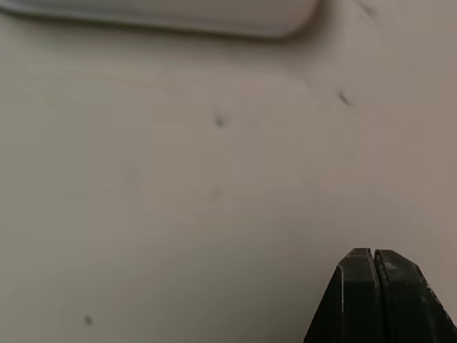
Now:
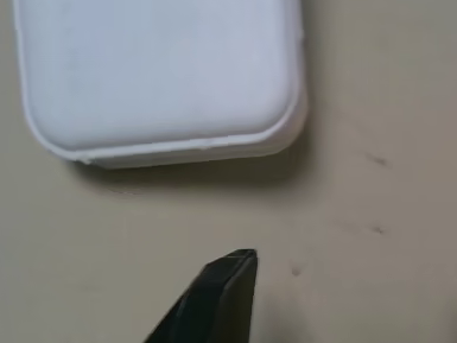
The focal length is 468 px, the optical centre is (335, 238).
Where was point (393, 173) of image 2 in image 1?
[383, 40]
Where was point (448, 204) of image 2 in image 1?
[440, 98]
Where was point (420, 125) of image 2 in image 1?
out of view
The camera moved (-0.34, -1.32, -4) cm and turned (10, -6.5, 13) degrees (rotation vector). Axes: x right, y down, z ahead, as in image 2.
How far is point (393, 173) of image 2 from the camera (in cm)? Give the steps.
Same point in image 1: (383, 40)
Lens distortion: small
Without the rotation = (383, 40) rotated by (-10, 6.5, -13) degrees = (398, 117)
Shift in y = 117 - 173 = -56 px
Pixels from centre = 117 - 238 = -121 px
Depth = (focal length * move down - pixels from centre * move ahead) / shift = (468 * (-1.32) - (-121) * (-4)) / (-56) = (-617.76 - 484) / (-56) = -1101.76 / (-56) = 19.7 cm
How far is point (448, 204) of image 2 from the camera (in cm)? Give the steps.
Same point in image 1: (440, 98)
Lens distortion: small
Without the rotation = (440, 98) rotated by (-10, 6.5, -13) degrees = (466, 155)
Shift in y = 155 - 204 = -49 px
Pixels from centre = 155 - 238 = -83 px
Depth = (focal length * move down - pixels from centre * move ahead) / shift = (468 * (-1.32) - (-83) * (-4)) / (-49) = (-617.76 - 332) / (-49) = -949.76 / (-49) = 19.4 cm
